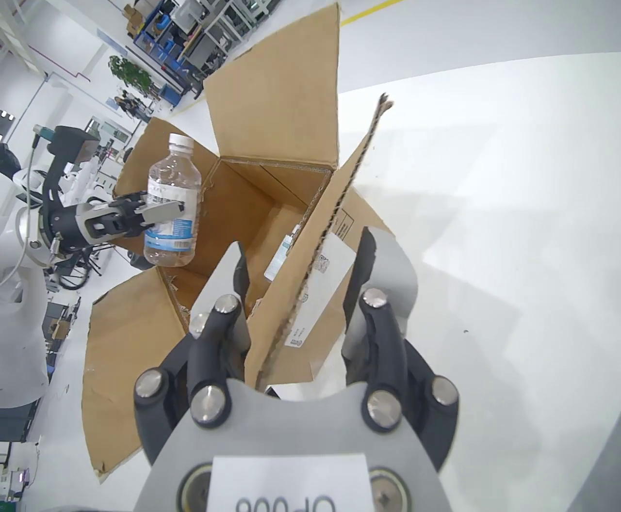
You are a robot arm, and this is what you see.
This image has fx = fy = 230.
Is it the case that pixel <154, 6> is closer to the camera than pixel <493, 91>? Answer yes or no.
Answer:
No.
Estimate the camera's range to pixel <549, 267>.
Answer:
20.7 centimetres.
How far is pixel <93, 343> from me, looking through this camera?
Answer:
29.1 centimetres.
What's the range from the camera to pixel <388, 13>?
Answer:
164.1 centimetres.
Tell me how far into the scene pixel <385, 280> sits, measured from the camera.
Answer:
8.8 centimetres.
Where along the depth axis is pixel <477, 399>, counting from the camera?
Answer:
20.7 centimetres.
